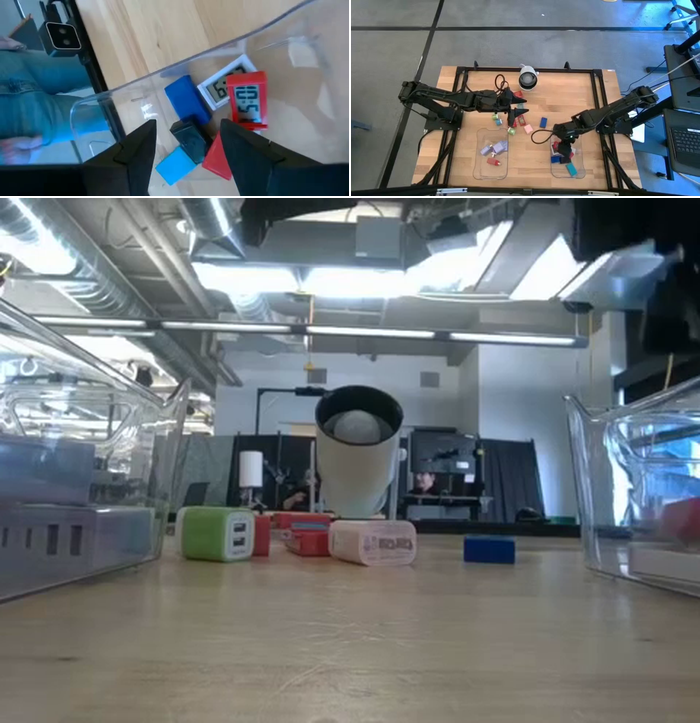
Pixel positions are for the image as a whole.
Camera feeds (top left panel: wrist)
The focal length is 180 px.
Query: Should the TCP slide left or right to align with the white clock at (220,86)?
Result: right
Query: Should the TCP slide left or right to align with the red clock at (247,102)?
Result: right
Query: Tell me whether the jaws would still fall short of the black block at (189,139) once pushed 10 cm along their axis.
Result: no
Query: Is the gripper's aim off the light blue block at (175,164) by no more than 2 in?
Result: no
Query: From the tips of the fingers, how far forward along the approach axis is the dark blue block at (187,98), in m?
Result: 0.108
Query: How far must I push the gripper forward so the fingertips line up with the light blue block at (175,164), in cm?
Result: 10.1
